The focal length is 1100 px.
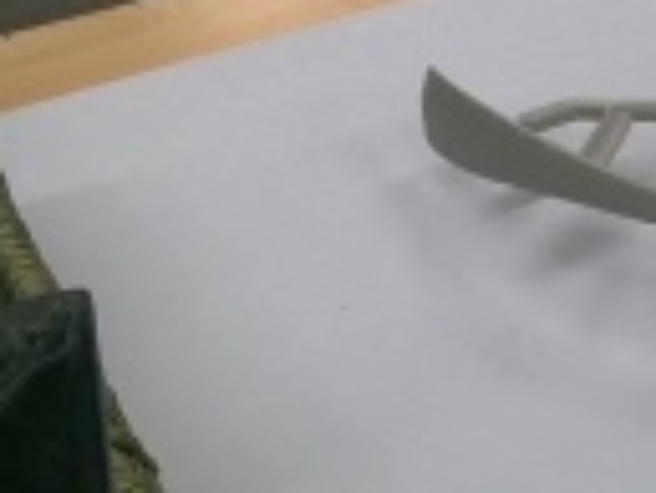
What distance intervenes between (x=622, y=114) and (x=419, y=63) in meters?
0.100

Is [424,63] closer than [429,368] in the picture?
No

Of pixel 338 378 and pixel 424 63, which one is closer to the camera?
pixel 338 378

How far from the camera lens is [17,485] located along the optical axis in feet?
0.264

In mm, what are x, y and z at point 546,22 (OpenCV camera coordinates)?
(97, -98, 476)

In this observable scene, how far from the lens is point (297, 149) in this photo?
0.410 m

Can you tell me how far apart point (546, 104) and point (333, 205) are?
0.094 m

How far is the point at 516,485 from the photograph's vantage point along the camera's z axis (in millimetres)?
288

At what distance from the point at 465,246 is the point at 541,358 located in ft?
0.184

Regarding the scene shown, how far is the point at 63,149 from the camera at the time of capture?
413 millimetres

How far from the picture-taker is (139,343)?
33.8cm

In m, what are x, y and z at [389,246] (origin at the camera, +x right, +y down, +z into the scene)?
(0.021, 0.000, 0.367)

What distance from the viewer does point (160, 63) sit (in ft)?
1.617

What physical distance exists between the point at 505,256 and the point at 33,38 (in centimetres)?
25.9

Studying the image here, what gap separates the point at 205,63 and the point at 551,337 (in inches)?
7.80

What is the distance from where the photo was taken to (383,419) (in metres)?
0.309

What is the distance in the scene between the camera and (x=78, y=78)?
48.3 centimetres

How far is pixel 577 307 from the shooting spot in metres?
0.339

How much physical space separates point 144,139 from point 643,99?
0.193 m

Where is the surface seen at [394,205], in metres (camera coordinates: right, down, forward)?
(0.024, -0.014, 0.382)
